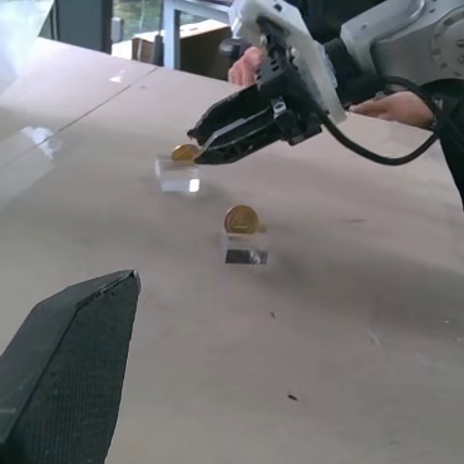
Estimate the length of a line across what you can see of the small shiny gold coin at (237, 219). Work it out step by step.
True size ≈ 2.2 cm
Opposite edges: (225, 219), (257, 219)
Size in the image = 257 − 225 = 32 px
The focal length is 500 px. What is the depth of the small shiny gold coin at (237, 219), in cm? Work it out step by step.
Distance = focal length × true size ÷ size in the image = 500 × 2.2 ÷ 32 = 34.4 cm
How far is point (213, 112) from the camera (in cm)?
34.6
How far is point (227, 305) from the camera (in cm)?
28.5
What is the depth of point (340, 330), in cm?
28.7
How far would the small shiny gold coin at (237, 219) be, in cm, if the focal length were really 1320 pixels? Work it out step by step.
Distance = focal length × true size ÷ size in the image = 1320 × 2.2 ÷ 32 = 90.8 cm
